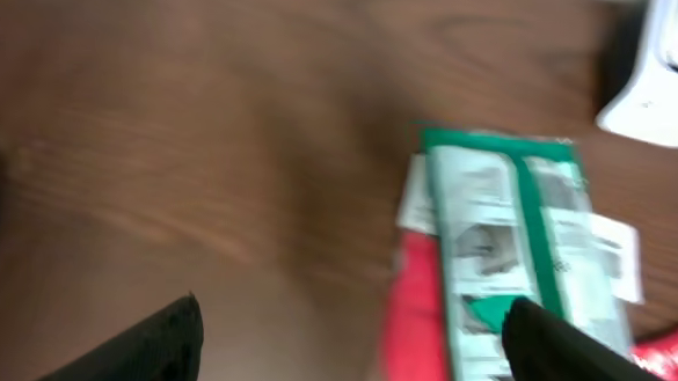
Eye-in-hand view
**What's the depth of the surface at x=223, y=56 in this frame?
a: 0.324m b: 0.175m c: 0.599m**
a

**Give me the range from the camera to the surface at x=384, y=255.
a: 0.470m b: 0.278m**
b

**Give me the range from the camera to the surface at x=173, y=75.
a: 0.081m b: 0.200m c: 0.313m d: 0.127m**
c

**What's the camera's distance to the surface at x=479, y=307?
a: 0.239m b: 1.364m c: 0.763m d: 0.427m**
a

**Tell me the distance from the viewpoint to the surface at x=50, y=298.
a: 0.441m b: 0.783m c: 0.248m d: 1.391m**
c

